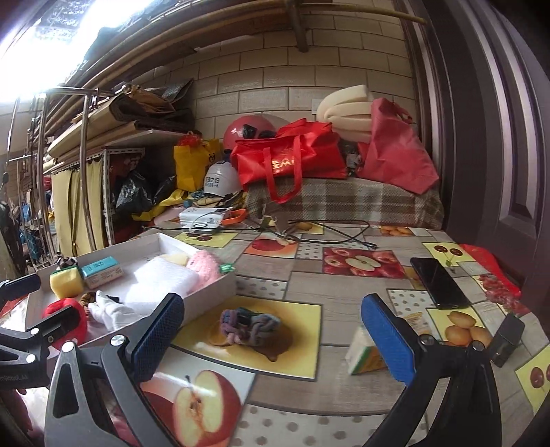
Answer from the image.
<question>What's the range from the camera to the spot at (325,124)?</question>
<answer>66.7 centimetres.</answer>
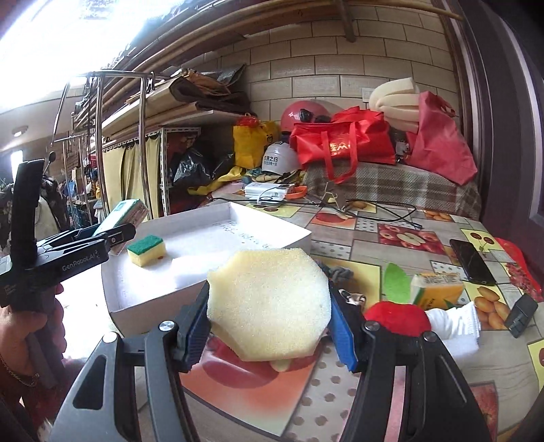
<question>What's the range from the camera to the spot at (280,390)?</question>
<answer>13.7 centimetres.</answer>
